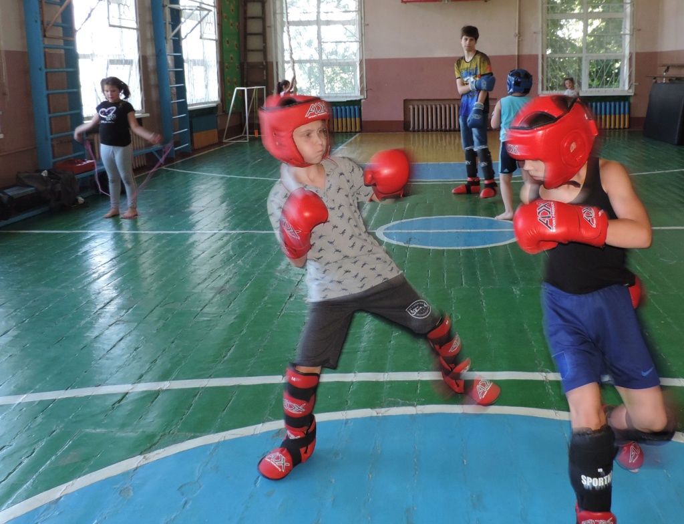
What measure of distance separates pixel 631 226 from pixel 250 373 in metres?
1.93

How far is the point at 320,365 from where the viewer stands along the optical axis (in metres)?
2.40

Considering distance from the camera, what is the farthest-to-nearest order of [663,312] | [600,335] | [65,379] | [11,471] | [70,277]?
[70,277] → [663,312] → [65,379] → [11,471] → [600,335]

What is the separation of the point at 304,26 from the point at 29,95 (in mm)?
8551

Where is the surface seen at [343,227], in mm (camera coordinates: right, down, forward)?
(6, -116, 2393)

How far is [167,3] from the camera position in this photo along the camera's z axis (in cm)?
1168

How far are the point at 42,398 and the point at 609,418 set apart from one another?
2.32 metres

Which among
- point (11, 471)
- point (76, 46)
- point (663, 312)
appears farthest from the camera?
point (76, 46)

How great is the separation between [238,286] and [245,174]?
5.41m

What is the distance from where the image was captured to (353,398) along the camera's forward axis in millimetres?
2992

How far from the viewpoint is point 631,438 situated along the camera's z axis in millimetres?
2195

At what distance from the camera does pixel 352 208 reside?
8.00 ft

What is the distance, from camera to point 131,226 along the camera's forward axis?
6.72m

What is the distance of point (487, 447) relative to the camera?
2535mm

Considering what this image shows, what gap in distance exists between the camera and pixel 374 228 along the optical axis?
6324mm

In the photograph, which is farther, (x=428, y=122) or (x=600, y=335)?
(x=428, y=122)

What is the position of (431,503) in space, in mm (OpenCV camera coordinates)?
(280, 752, 2219)

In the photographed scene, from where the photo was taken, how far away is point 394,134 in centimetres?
1525

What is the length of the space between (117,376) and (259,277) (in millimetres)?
1732

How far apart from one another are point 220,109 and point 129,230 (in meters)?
8.52

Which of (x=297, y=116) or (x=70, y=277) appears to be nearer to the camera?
(x=297, y=116)

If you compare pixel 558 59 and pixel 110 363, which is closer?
pixel 110 363

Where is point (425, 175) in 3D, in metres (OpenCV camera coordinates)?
(1.08, -1.13, 9.27)
